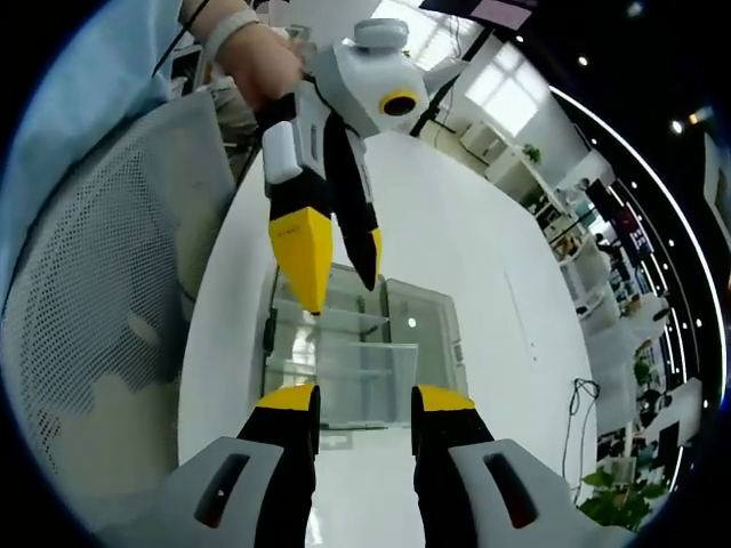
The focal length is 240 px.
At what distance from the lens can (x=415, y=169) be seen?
55.8 centimetres

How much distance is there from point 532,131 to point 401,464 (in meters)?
5.899

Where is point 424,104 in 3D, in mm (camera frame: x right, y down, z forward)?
(40, -121, 132)

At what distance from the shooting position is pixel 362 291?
288 mm

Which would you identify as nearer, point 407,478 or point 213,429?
point 213,429

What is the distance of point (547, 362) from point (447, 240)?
393 mm

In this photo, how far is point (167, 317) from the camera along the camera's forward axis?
20.5 cm

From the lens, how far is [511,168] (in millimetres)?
2883

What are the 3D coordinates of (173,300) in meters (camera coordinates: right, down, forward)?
(-0.226, 0.025, 0.216)

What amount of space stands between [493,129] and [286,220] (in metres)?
4.820

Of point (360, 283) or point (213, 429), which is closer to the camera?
point (213, 429)

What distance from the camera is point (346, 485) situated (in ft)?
0.573

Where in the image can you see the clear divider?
(359, 371)

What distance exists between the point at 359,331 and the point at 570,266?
7.082 feet

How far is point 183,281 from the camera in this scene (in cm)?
23.3

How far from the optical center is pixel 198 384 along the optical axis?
16.7 centimetres

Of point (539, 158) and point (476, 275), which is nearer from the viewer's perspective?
point (476, 275)

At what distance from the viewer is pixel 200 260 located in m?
0.257
